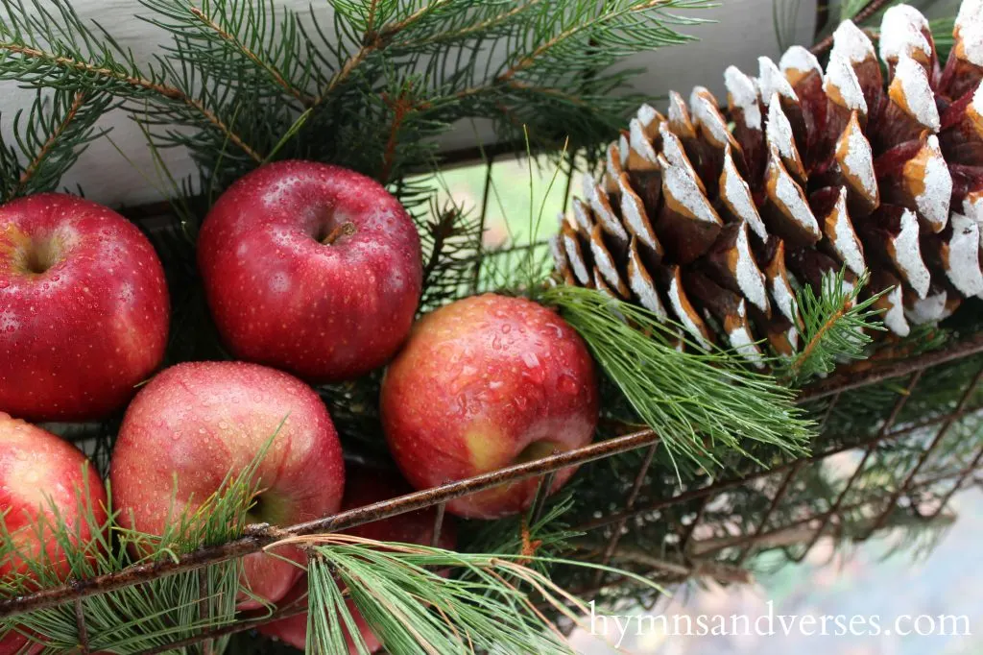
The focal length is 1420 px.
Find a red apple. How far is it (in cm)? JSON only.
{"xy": [224, 443], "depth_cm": 46.5}
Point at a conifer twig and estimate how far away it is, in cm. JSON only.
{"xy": [49, 142], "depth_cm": 50.3}
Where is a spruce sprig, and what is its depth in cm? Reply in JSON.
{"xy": [684, 382], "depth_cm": 51.2}
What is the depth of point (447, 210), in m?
0.572
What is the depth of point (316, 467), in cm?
48.1
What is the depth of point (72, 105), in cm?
49.7
